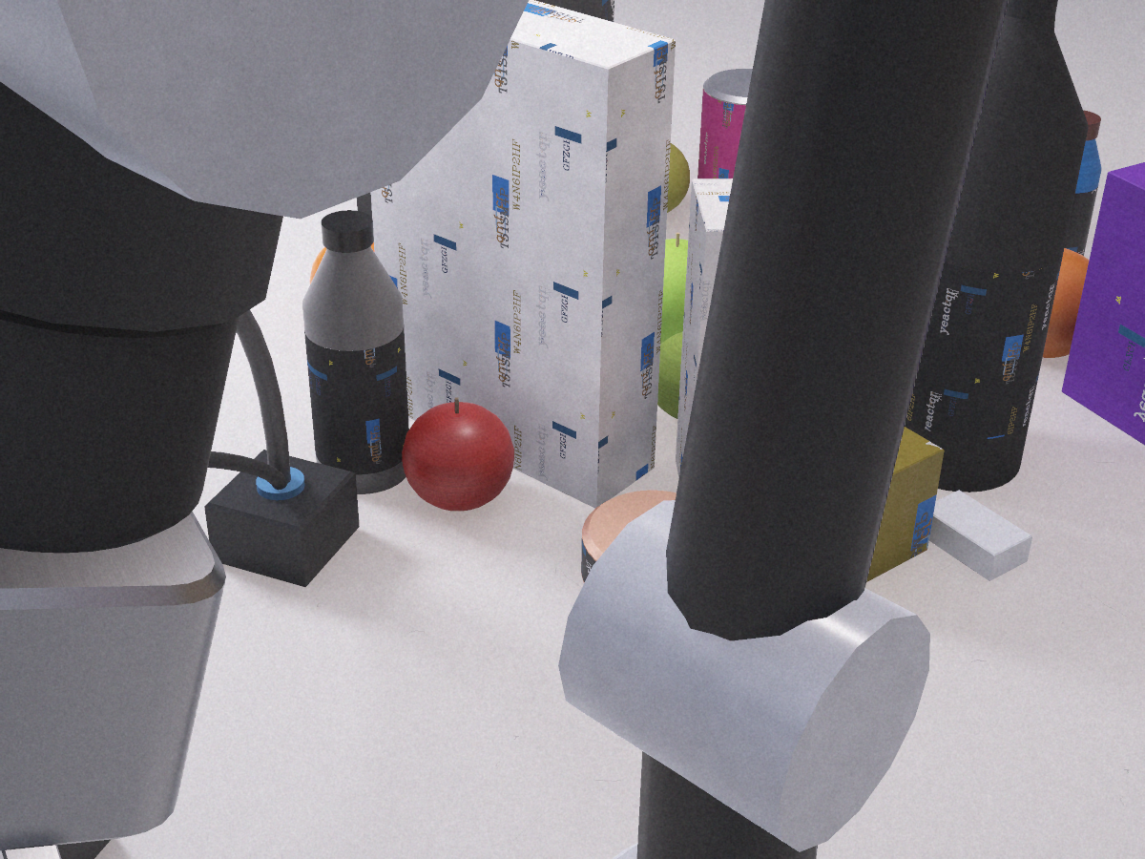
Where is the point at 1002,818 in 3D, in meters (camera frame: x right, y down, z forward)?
(0.209, 0.189, 0.777)

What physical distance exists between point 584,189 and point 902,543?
27.8 cm

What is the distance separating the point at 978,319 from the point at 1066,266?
0.668ft

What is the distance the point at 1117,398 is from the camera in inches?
41.99

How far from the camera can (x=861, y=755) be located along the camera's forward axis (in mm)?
577

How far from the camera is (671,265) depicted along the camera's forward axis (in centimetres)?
111.5

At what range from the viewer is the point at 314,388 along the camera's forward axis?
0.971 metres

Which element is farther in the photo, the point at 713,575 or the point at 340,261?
the point at 340,261

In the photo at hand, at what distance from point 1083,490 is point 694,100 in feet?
2.268

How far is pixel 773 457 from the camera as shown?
1.704ft

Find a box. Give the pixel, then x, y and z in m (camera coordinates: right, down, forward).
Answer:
[545,251], at (-0.016, -0.103, 0.921)

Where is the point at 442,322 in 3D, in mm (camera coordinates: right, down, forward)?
(-82, -68, 1008)

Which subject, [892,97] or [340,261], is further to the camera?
[340,261]

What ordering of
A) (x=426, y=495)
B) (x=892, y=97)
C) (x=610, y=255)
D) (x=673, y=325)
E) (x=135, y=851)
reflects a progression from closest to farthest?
1. (x=892, y=97)
2. (x=135, y=851)
3. (x=610, y=255)
4. (x=426, y=495)
5. (x=673, y=325)

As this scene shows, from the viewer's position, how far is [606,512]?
92.7 cm

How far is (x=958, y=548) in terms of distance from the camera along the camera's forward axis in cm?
94.5

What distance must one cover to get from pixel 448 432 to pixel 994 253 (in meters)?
0.335

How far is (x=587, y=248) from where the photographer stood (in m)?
0.898
